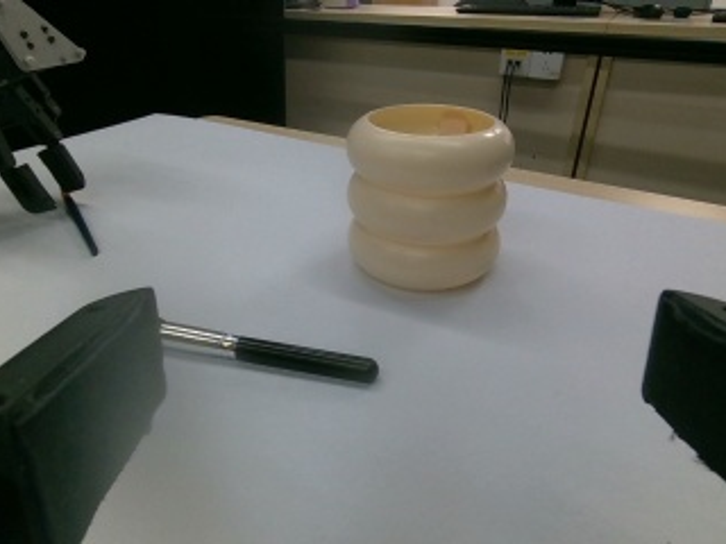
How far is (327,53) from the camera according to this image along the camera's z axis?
169.7 cm

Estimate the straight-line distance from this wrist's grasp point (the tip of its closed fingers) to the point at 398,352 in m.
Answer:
0.158

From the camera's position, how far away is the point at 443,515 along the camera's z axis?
0.185 meters

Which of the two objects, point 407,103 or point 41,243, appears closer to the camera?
point 41,243

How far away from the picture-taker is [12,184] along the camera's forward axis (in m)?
0.374

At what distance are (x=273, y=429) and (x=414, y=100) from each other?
5.133 feet

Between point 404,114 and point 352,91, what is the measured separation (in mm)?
1490

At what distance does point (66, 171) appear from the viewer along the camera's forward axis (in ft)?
1.361

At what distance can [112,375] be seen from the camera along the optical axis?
70mm

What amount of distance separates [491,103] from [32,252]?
141.7 cm

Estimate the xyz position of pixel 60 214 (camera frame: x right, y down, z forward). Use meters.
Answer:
(-0.258, -0.049, 0.414)

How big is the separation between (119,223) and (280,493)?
0.296m

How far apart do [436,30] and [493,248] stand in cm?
113.6

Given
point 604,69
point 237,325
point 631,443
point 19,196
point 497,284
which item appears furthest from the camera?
point 604,69

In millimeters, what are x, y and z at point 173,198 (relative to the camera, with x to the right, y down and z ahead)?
(-172, -67, 445)

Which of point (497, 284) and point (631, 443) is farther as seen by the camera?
point (497, 284)

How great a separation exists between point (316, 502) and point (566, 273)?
0.762 feet

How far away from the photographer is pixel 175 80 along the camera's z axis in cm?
114.7

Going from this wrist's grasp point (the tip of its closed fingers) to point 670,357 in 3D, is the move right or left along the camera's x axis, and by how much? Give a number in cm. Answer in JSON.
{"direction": "right", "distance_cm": 4.3}

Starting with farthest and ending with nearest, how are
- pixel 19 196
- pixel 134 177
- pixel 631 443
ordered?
pixel 134 177
pixel 19 196
pixel 631 443

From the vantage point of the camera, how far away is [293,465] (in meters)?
0.204

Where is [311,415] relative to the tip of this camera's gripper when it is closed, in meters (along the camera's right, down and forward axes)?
(-0.031, 0.060, 0.114)

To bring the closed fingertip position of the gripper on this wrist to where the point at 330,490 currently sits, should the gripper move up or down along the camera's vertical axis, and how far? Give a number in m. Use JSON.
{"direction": "down", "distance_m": 0.080}

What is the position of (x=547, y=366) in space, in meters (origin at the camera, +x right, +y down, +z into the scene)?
(0.096, 0.049, 0.257)

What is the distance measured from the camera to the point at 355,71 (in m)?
1.683

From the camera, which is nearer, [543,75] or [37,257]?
[37,257]

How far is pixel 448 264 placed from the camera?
0.302m
